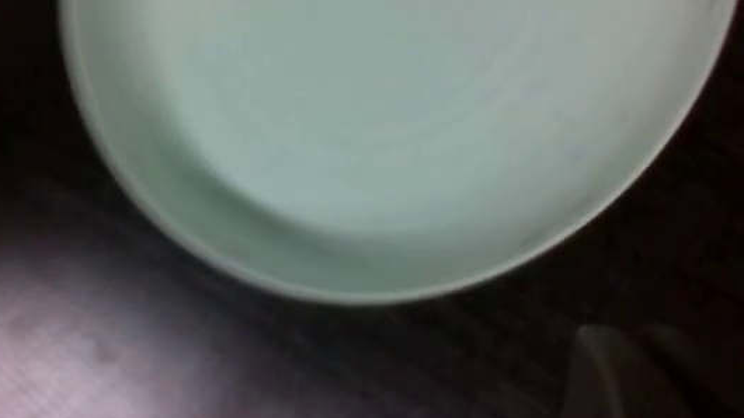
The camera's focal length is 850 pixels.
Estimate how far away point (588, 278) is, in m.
0.24
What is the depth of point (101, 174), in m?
0.29
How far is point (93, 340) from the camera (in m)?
0.29
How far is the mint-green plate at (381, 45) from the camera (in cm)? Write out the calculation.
Physical size ~ 20.6 cm
Edges: (66, 55), (716, 55)
Size in the image = 716 - 66 = 650 px
Depth = focal length * physical size / size in the image = 850 * 20.6 / 650 = 26.9 cm
